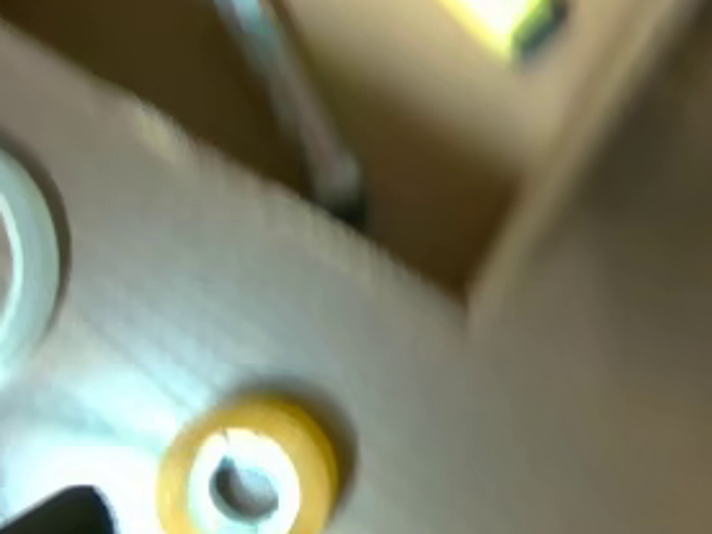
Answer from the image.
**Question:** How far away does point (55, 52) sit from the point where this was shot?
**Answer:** 29.1cm.

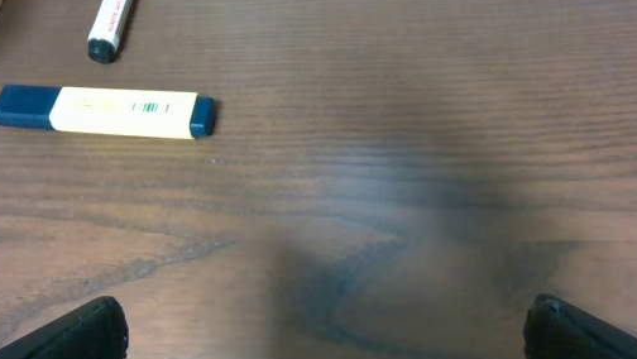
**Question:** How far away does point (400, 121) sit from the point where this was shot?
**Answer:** 22.1cm.

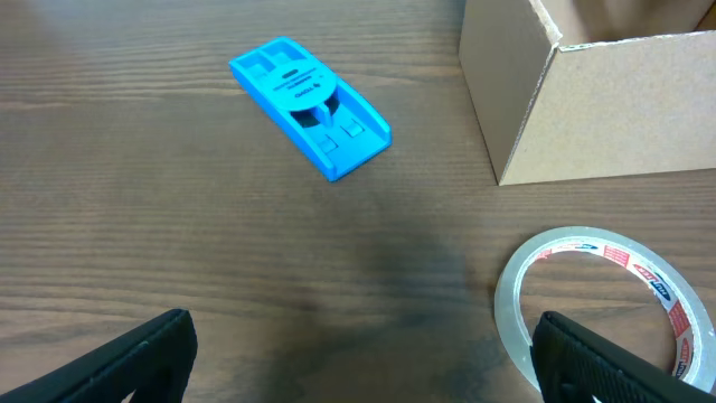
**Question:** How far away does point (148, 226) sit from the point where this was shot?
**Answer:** 23.2cm.

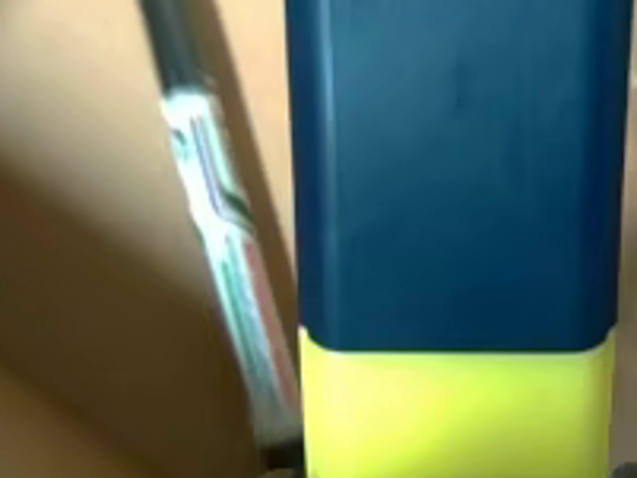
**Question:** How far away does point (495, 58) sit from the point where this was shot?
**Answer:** 6.7cm.

